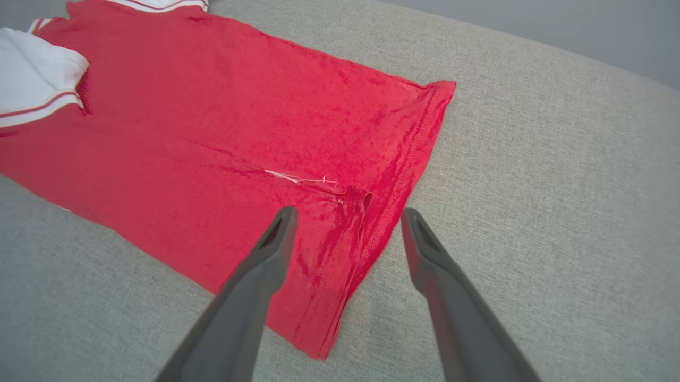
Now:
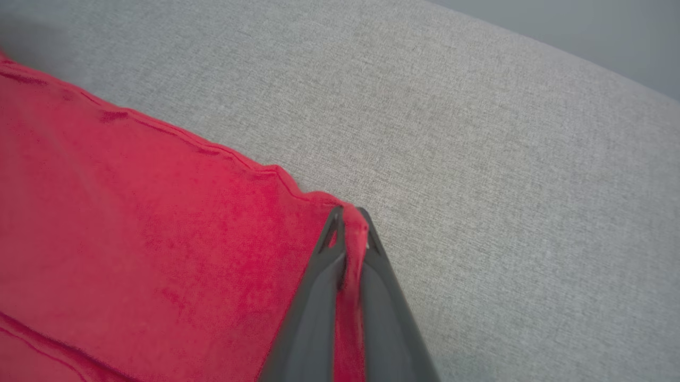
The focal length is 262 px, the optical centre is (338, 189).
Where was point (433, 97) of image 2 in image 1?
[430, 72]
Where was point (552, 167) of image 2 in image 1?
[522, 114]
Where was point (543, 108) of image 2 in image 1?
[514, 76]
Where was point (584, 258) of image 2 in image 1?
[551, 173]
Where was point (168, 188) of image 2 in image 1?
[248, 134]
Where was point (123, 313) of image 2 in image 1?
[221, 213]
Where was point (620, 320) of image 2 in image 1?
[584, 216]
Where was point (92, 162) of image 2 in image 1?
[193, 120]
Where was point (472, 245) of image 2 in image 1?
[464, 165]
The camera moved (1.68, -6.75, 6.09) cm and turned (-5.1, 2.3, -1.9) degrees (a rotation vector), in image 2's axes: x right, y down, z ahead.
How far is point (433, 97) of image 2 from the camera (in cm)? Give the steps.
In image 1: (430, 72)
Lens distortion: small
With the camera's turn undone = (430, 72) rotated by (5.1, -2.3, 1.9) degrees = (426, 48)
Shift in y = 48 - 97 = -49 px
Pixels from centre = 48 - 189 = -141 px
Depth = (focal length · move down - pixels from centre · move ahead) / shift = (262 · (-6.75) - (-141) · 6.09) / (-49) = (-1768.5 - (-858.69)) / (-49) = -909.81 / (-49) = 18.6 cm
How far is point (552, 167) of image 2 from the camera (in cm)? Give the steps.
In image 1: (522, 114)
Lens distortion: small
With the camera's turn undone = (522, 114) rotated by (5.1, -2.3, 1.9) degrees = (514, 97)
Shift in y = 97 - 167 = -70 px
Pixels from centre = 97 - 189 = -92 px
Depth = (focal length · move down - pixels from centre · move ahead) / shift = (262 · (-6.75) - (-92) · 6.09) / (-70) = (-1768.5 - (-560.28)) / (-70) = -1208.22 / (-70) = 17.3 cm
